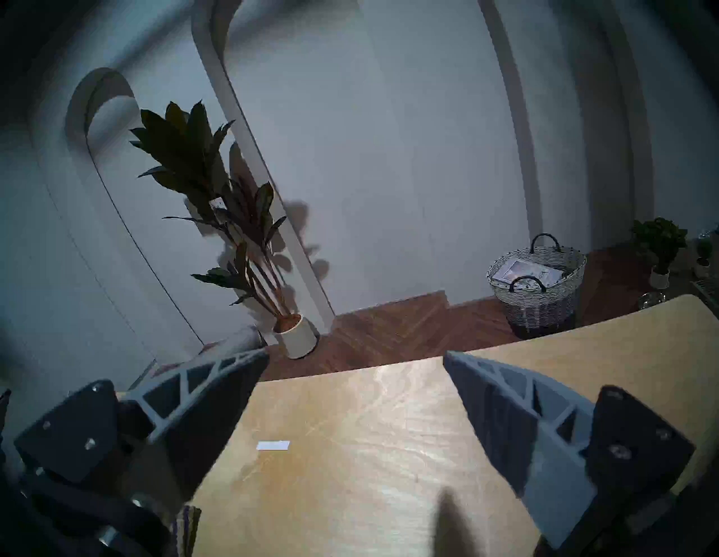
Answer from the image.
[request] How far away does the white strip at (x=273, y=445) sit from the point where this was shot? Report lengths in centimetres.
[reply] Around 29.4 centimetres
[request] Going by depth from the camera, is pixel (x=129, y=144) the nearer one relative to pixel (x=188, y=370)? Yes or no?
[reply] No
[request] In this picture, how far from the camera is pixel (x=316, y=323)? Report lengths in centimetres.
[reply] Around 184.6 centimetres
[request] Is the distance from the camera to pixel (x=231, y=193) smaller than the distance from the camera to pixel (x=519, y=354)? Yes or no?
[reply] No
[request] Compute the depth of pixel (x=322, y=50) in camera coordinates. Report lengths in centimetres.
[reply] Around 125.8 centimetres
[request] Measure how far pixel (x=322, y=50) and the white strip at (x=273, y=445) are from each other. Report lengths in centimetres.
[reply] Around 166.5 centimetres
